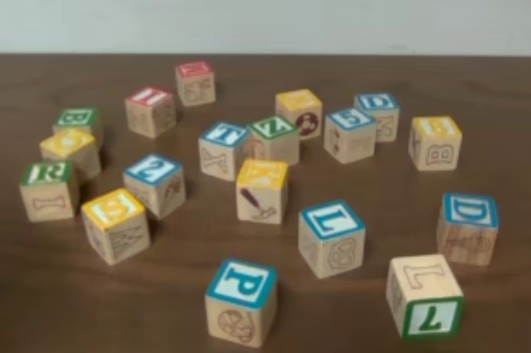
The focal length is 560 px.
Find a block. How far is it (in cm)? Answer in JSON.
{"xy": [240, 300], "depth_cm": 28.0}
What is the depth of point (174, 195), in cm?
38.7
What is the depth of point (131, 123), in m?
0.479
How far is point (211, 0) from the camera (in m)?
0.601
